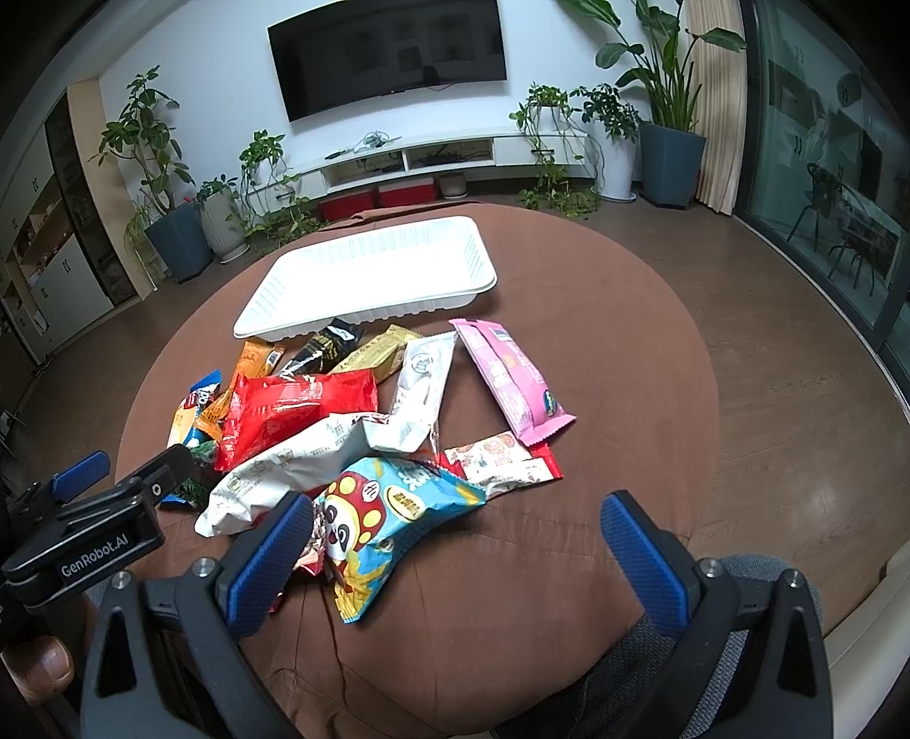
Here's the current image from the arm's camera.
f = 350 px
[request] If the empty white tray at <370, 273> were pushed to the red bag at <296, 412>, would it move closer to the viewer or farther from the viewer?
A) farther B) closer
[reply] B
[request] The empty white tray at <370, 273> doesn't move, so does the blue mushroom-print bag at <387, 523> have to travel farther from the camera or closer to the camera to get to it?
A) closer B) farther
[reply] B
[request] In relation to the pink packet, is the empty white tray at <370, 273> right or left in the image?
A) left B) right
[reply] A
[request] If the robot picked up the red bag at <296, 412>, would it need to carry it left or right to reach the pink packet?
A) left B) right
[reply] B
[request] As the frame is displayed, does the blue mushroom-print bag at <387, 523> sit down or up from the empty white tray at <370, 273>?
A) up B) down
[reply] B
[request] Can you tell me if the pink packet is narrow enough for a gripper that opens to 0.025 m?
A) No B) Yes
[reply] A
[request] For moving the pink packet to the blue mushroom-print bag at <387, 523>, state the direction in the image: up or down.
A) up B) down
[reply] B
[request] What vertical direction in the picture is the red bag at <296, 412> from the empty white tray at <370, 273>, up or down?
A) up B) down
[reply] B
